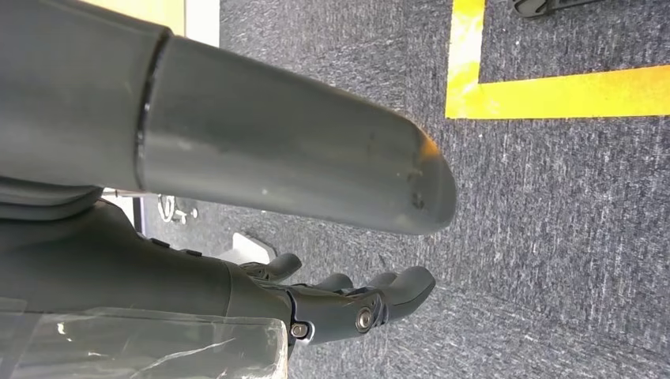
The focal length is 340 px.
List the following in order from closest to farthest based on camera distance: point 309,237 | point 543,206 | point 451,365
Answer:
point 543,206 < point 451,365 < point 309,237

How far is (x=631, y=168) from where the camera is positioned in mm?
522

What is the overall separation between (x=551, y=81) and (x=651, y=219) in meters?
0.269

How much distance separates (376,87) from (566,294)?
62.9 cm

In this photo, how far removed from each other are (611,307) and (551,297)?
8.7 cm

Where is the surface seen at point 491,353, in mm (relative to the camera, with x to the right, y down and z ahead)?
(340, 343, 726)

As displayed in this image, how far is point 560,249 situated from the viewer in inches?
23.88

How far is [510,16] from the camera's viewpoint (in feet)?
2.074

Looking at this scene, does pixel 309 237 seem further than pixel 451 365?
Yes

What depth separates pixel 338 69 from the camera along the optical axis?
1010 mm

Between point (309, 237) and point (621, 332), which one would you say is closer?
point (621, 332)

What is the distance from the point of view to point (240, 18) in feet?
4.724

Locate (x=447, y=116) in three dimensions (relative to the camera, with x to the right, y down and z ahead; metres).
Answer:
(0.252, -0.172, 0.751)

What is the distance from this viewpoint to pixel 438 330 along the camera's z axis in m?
0.825

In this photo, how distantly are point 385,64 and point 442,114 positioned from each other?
22.1 cm

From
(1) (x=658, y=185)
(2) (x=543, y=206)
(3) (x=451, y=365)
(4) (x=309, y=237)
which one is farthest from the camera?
(4) (x=309, y=237)

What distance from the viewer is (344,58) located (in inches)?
38.65

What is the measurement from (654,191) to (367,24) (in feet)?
2.345

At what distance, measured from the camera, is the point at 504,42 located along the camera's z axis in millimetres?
645

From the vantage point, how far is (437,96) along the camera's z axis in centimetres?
76.7

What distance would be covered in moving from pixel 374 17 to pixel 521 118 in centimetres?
47.2

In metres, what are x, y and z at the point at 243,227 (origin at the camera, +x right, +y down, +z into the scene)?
(-0.426, 0.160, 1.610)
